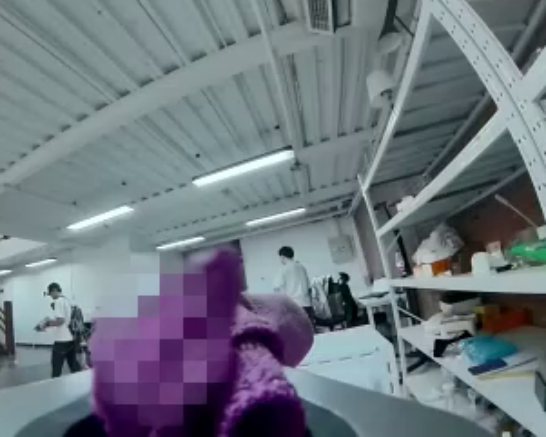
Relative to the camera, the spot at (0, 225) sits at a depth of 308 cm.
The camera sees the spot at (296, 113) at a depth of 306 cm.
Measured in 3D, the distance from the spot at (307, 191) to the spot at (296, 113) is 281 cm.
